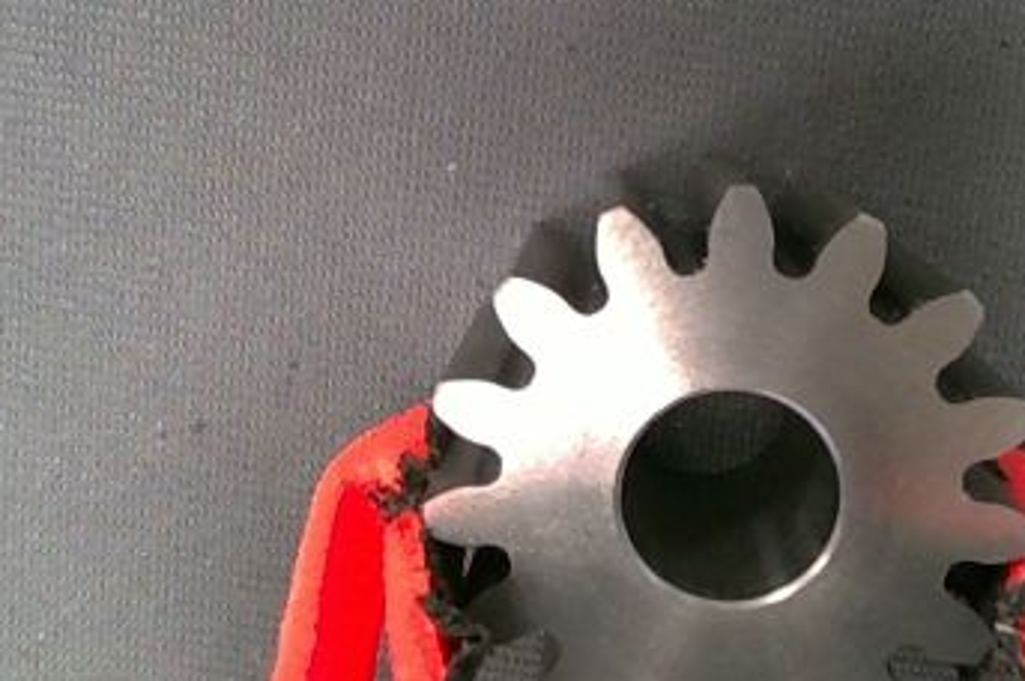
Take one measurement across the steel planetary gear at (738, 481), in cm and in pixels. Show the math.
Actual size ≈ 3.5 cm
Endpoints: (479, 615), (936, 380)
Apparent size = √((936 - 479)² + (615 - 380)²) = 514 px
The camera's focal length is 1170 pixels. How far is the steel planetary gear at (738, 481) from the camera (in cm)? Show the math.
Depth = focal length × actual size / apparent size = 1170 × 3.5 / 514 = 8.0 cm
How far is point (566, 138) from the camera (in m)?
0.098
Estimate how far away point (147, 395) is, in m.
0.102
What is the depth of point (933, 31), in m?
0.096
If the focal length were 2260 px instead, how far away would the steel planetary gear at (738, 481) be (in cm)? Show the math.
Depth = focal length × actual size / apparent size = 2260 × 3.5 / 514 = 15.4 cm
